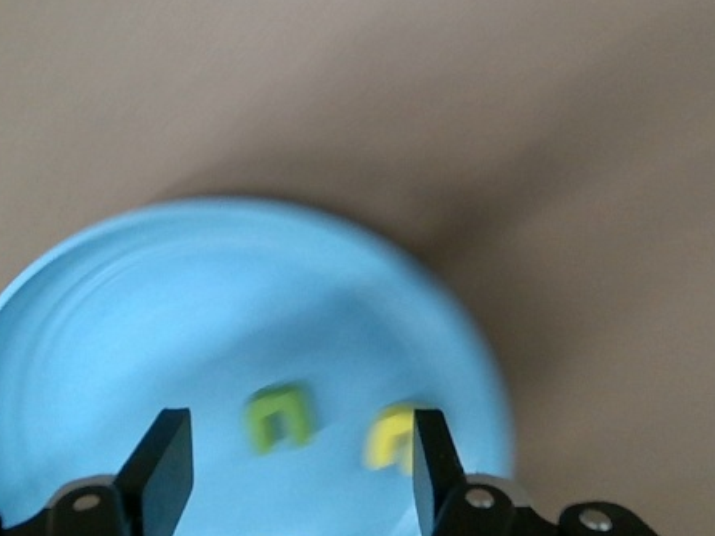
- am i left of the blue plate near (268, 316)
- no
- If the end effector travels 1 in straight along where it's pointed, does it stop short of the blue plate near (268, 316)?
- yes
